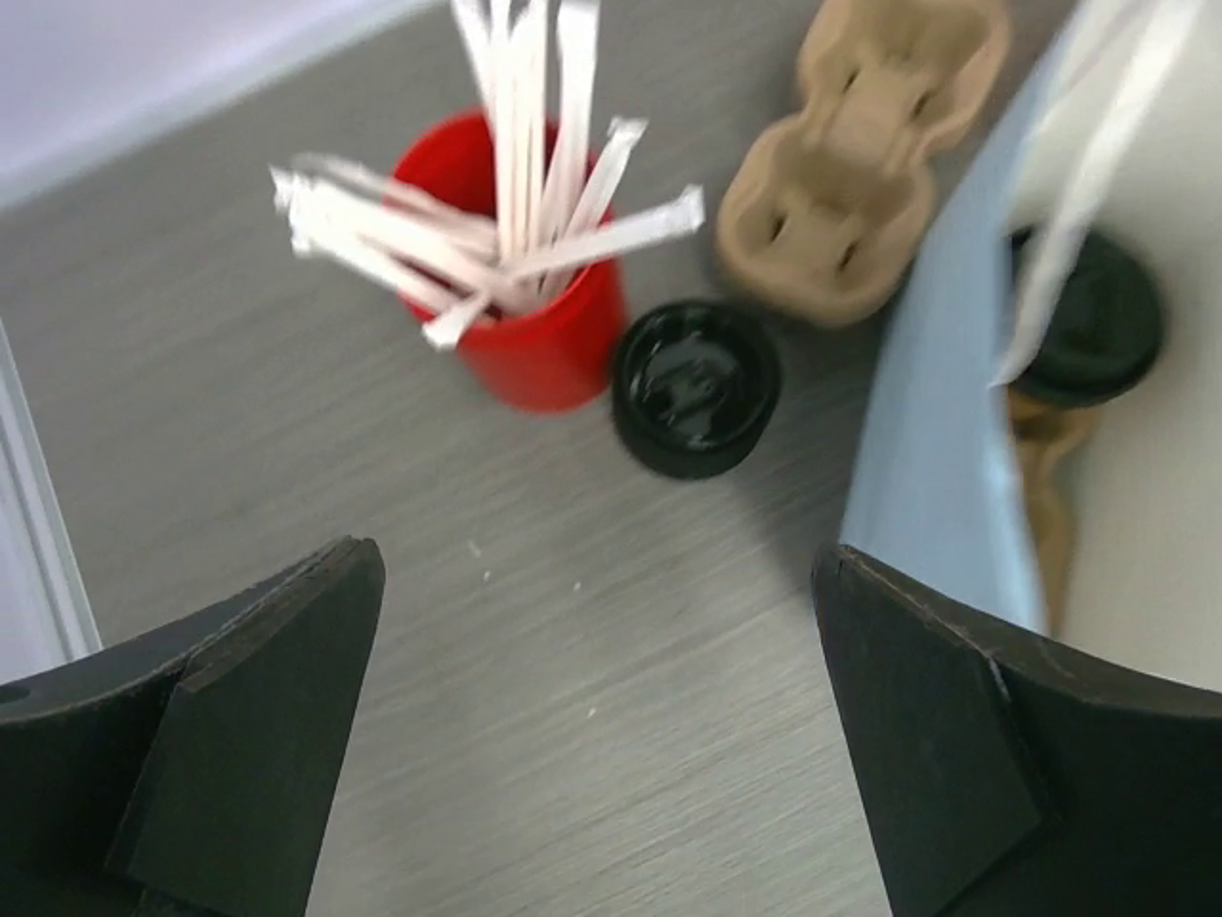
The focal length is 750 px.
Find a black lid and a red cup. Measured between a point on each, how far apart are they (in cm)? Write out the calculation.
Black lid: pixel (697, 367), depth: about 40.6 cm
Red cup: pixel (545, 362), depth: about 37.2 cm
Gap across the image: about 7.9 cm
Depth gap = 40.6 - 37.2 = 3.4 cm
Distance = sqrt(gap across the image^2 + depth gap^2) = sqrt(7.9^2 + 3.4^2) = 8.6 cm
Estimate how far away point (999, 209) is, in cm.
19.5
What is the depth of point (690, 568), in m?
0.44
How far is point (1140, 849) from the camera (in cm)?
6.2
